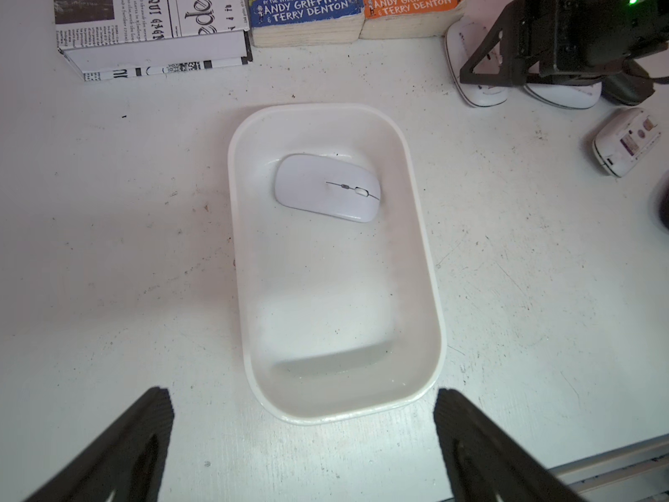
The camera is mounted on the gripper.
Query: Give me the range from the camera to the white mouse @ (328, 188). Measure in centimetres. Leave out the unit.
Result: 27.9
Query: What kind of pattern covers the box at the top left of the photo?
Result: Black-and-white newspaper print
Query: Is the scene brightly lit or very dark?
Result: Brightly lit
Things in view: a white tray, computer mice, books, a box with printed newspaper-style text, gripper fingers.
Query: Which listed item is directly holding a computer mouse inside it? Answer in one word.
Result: Tray
